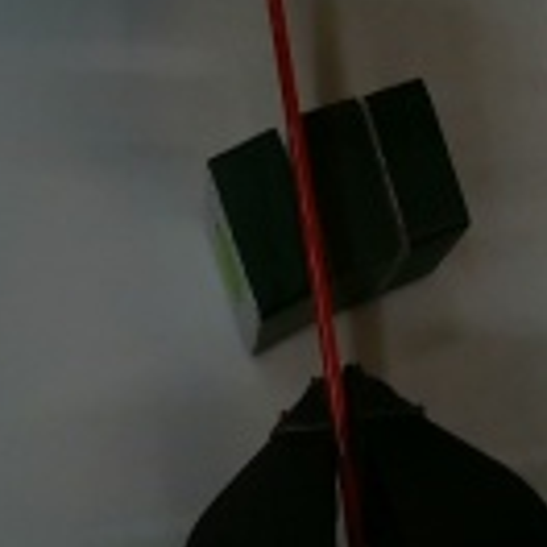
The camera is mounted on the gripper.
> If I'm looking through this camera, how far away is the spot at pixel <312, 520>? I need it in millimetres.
The estimated depth of the spot at pixel <312, 520> from the camera is 84 millimetres.
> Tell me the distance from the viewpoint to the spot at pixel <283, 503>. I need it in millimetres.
The z-distance from the camera to the spot at pixel <283, 503> is 87 millimetres.
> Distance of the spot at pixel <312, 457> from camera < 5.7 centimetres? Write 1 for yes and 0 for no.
0
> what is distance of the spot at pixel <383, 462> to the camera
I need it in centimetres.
The spot at pixel <383, 462> lies at roughly 9.8 centimetres from the camera.
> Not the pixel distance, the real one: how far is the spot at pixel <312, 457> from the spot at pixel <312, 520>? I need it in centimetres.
The vector from the spot at pixel <312, 457> to the spot at pixel <312, 520> has a length of 1.6 centimetres.
